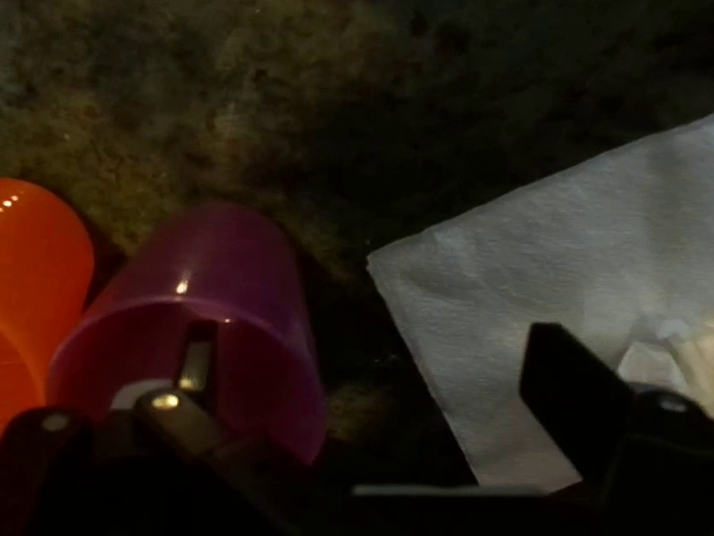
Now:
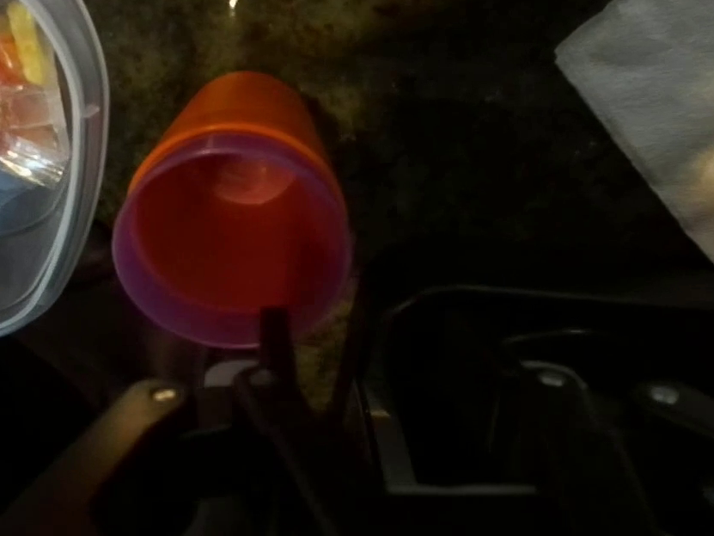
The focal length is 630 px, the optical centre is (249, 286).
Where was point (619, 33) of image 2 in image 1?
[434, 260]
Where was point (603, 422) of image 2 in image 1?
on the gripper
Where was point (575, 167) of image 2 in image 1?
[371, 374]
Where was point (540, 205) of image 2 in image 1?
[331, 401]
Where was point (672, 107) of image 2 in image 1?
[474, 345]
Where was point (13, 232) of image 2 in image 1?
out of view
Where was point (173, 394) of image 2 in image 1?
on the gripper
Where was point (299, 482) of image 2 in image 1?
on the gripper
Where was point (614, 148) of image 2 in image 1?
[413, 367]
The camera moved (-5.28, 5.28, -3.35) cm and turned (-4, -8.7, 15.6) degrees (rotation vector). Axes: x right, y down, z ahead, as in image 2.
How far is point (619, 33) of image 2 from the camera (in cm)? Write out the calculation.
Match in image 1: (434, 260)
Lens distortion: small
Without the rotation = (434, 260) rotated by (4, 8.7, -15.6) degrees = (523, 148)
Shift in y = 148 - 33 = 115 px
Pixels from centre = 148 - 286 = -138 px
Depth = (focal length * move down - pixels from centre * move ahead) / shift = (630 * 5.28 - (-138) * (-3.35)) / 115 = (3326.4 - 462.3) / 115 = 2864.1 / 115 = 24.9 cm
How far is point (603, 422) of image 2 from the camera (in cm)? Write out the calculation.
Match in image 1: it moves with the camera, so can't triangulate
Depth by eye ≈ 10.4 cm
